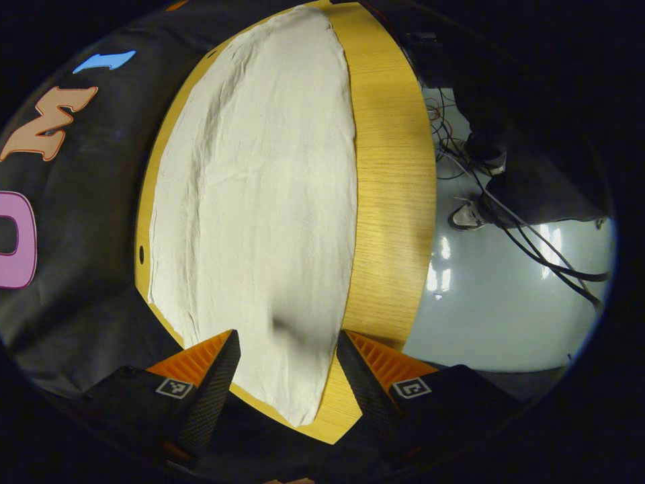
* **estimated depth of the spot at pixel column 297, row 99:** 161 mm
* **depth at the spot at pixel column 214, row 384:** 74 mm
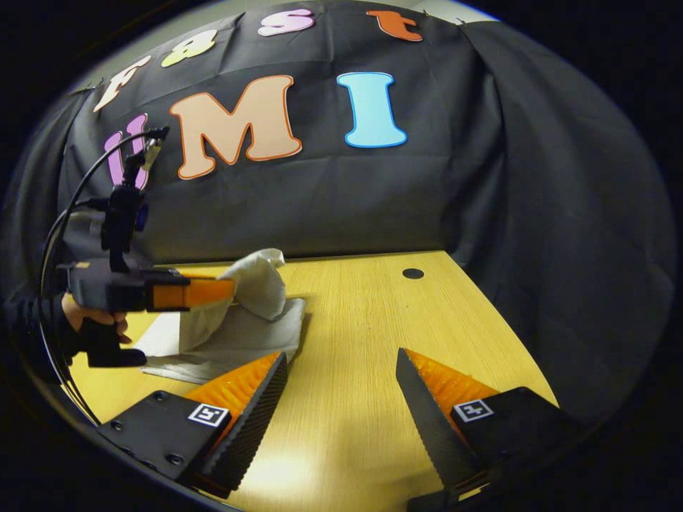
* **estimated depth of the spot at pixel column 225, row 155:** 533 mm
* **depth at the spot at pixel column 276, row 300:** 375 mm
